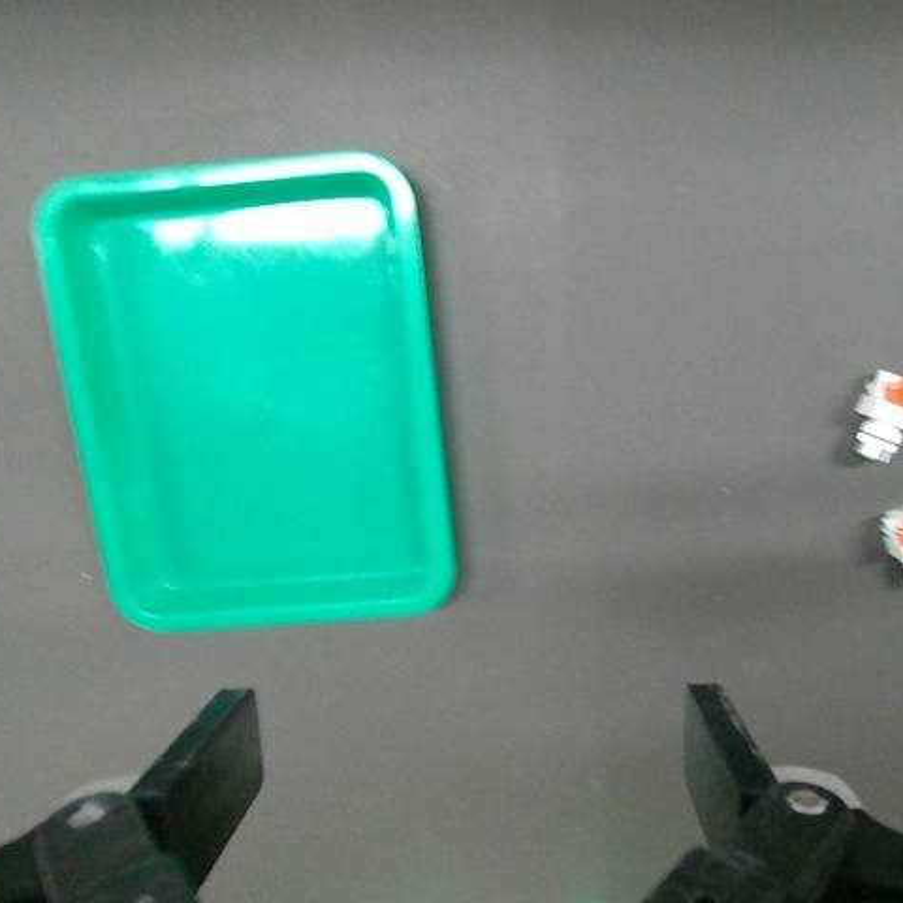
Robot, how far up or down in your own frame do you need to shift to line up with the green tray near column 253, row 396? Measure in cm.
Nudge it 7.6 centimetres up.
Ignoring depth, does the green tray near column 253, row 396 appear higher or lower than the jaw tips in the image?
In the image, the green tray near column 253, row 396 appears higher than the jaw tips.
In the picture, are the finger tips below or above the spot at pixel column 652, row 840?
The finger tips appear above the spot at pixel column 652, row 840 in the picture.
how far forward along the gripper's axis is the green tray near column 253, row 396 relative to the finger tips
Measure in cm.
The green tray near column 253, row 396 is 39.2 centimetres ahead.
